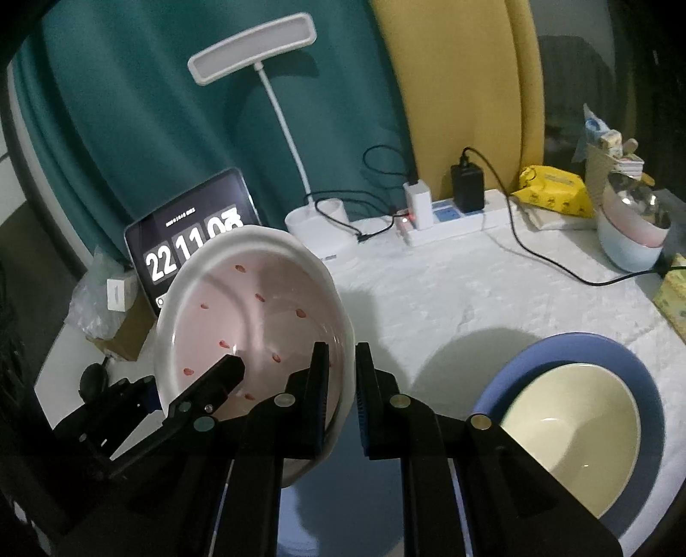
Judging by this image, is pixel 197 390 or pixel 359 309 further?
pixel 359 309

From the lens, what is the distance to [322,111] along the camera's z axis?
32.0 centimetres

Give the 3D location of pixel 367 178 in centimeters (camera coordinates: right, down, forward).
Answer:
(4.5, -16.1, 39.8)

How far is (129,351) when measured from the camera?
33.6 centimetres

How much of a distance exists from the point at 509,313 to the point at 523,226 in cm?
17.5

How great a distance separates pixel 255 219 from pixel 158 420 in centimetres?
33.1

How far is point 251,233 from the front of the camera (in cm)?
12.7

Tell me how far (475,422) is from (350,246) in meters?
0.34

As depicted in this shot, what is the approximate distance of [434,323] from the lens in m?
0.27

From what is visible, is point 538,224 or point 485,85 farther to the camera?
point 538,224

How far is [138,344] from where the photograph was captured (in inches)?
14.20

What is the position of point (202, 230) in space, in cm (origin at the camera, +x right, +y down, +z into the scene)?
(-22.0, -8.0, 37.9)

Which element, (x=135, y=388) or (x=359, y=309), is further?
(x=359, y=309)

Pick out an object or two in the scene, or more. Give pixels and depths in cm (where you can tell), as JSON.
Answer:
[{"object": "blue plate", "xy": [558, 347], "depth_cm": 12.7}, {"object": "yellow pack", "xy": [553, 193], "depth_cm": 27.9}, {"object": "cream bowl", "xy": [579, 411]}, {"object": "power strip", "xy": [446, 219], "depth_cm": 35.3}, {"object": "white desk lamp", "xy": [317, 223], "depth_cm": 37.3}]

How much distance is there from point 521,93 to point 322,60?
29.3cm

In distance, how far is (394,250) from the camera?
375mm

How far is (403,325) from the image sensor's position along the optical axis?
0.28m

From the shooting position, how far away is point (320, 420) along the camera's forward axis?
0.235 ft
